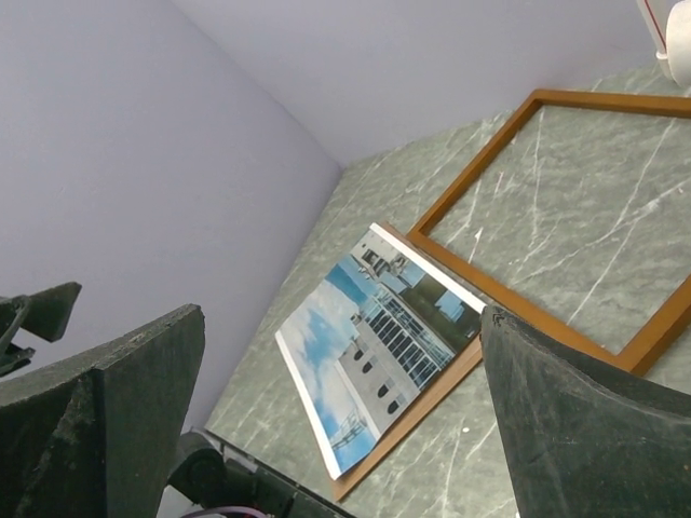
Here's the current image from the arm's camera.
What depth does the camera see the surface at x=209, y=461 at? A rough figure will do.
64 cm
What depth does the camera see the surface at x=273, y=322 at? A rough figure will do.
99 cm
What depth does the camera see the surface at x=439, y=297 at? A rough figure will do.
67 cm
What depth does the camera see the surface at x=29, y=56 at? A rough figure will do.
82 cm
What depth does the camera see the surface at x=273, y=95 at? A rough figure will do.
111 cm
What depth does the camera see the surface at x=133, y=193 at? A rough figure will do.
91 cm
